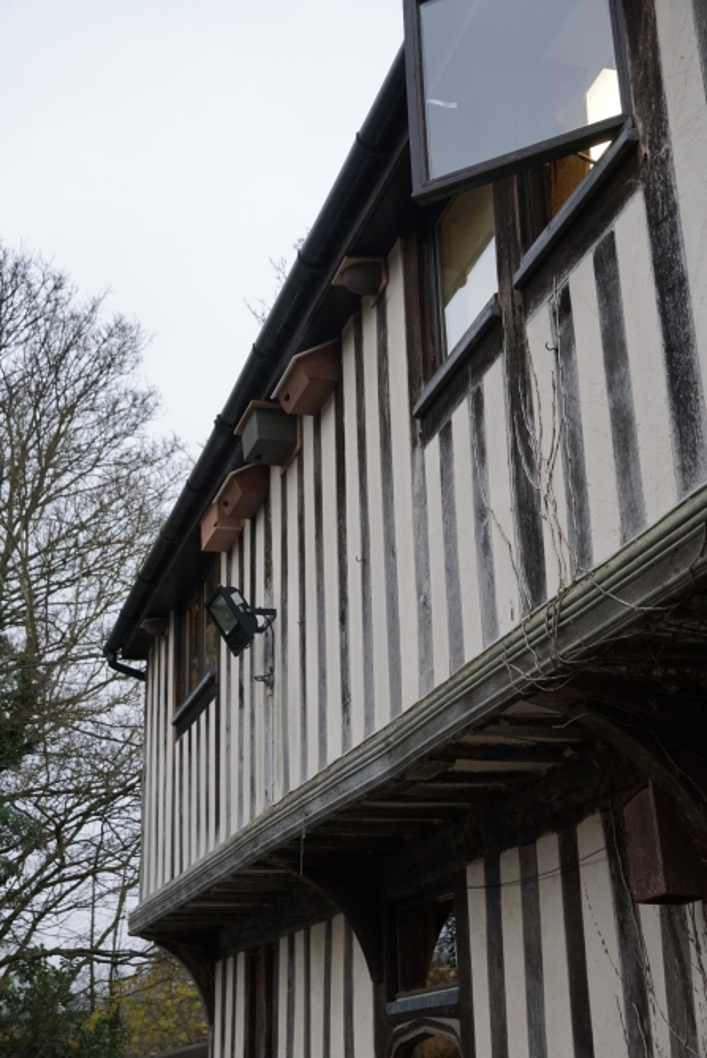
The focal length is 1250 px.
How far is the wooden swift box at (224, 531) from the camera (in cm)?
820.3
